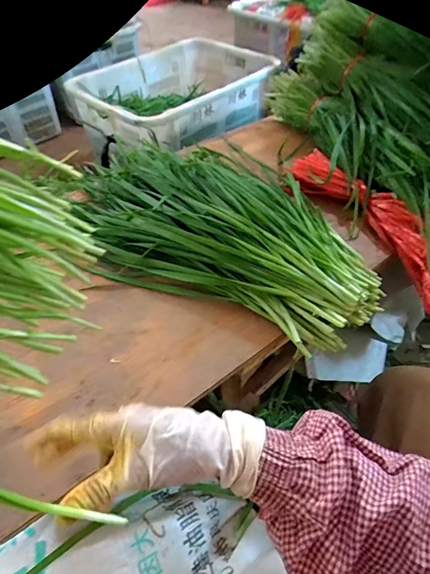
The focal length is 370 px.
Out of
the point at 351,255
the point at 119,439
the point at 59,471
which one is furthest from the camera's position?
the point at 351,255

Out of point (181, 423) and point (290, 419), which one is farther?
point (290, 419)

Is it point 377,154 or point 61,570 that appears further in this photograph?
point 377,154

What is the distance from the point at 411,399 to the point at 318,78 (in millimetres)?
567

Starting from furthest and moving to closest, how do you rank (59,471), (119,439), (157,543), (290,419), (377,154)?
(290,419)
(377,154)
(157,543)
(59,471)
(119,439)

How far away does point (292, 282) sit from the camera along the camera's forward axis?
443mm

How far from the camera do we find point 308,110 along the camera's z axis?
2.298 feet

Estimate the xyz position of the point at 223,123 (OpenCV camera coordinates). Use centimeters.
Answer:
(2.6, -51.4, 117.6)

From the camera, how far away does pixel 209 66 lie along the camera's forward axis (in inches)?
54.50

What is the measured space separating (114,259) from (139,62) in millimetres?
1035

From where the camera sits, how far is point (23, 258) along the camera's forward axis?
0.698ft

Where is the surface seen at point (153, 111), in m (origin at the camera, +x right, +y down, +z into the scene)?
(-0.198, -0.569, 1.215)

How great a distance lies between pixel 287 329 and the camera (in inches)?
17.38

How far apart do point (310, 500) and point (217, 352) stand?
0.692ft

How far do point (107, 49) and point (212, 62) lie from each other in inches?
17.19

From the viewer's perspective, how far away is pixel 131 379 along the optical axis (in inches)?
16.50

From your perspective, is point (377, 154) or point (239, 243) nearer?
point (239, 243)

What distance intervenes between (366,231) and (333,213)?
0.06 metres

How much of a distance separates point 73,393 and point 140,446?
18.2 centimetres

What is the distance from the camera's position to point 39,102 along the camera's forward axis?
4.697ft

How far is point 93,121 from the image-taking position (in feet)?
3.77

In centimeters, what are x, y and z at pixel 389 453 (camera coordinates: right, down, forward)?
(15.4, 14.7, 33.1)

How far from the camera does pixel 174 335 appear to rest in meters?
0.47
